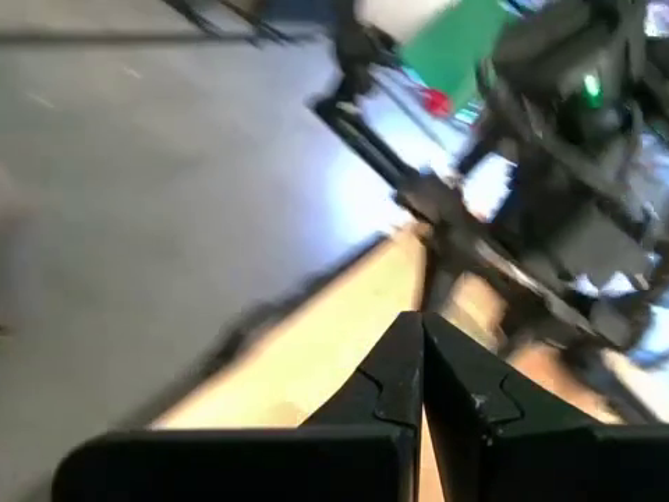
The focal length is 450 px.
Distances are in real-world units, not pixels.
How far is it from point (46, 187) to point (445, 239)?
59.72 inches

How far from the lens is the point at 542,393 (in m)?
0.063

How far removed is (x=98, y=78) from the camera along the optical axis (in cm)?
186.2

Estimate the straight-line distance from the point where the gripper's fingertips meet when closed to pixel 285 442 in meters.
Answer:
0.077

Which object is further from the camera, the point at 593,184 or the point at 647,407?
the point at 647,407

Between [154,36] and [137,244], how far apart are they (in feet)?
4.140

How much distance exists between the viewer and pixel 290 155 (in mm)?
2189

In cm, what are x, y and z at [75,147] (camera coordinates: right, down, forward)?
(-85.8, -34.7, 160.2)

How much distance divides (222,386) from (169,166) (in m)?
1.489

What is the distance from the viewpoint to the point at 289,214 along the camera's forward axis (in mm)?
1925

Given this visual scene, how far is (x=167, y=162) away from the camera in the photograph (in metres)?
1.767

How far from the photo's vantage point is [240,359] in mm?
455

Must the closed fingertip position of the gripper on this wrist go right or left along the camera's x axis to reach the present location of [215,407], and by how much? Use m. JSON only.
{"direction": "left", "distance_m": 0.128}

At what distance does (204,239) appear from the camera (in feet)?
5.332

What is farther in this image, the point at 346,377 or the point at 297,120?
the point at 297,120

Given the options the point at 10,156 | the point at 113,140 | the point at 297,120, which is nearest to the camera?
the point at 10,156

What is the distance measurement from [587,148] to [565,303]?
0.347 feet

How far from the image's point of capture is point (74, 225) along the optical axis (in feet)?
4.663

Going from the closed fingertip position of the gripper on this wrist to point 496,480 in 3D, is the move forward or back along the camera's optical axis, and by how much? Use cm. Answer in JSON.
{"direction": "back", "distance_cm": 5.3}

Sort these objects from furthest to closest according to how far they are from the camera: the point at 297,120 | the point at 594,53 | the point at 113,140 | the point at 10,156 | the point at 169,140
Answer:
the point at 297,120
the point at 169,140
the point at 113,140
the point at 10,156
the point at 594,53

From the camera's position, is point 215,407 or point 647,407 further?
point 647,407

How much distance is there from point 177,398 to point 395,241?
0.406 meters

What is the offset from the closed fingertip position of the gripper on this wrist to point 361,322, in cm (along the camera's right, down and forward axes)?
(1.3, 7.1, 46.0)

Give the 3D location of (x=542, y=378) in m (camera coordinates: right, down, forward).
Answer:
(0.328, 0.201, 0.677)

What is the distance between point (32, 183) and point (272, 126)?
1.094 meters

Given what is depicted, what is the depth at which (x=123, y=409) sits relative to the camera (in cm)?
118.5

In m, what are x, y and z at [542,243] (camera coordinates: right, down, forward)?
(0.130, -0.005, 0.269)
